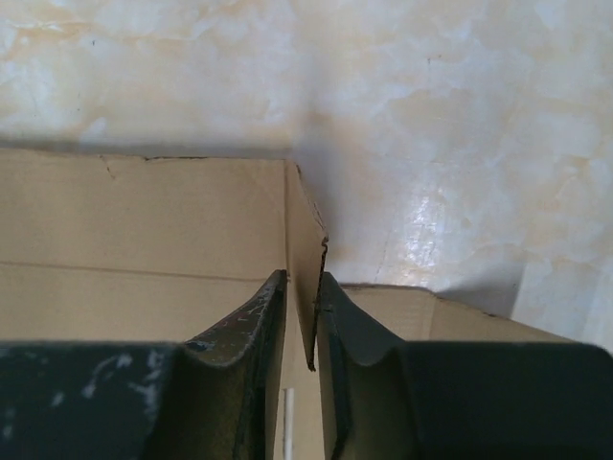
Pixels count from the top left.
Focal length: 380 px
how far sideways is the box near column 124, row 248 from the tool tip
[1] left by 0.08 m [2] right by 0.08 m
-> [1]
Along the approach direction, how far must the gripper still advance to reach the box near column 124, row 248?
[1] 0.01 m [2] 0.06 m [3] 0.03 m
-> [3]
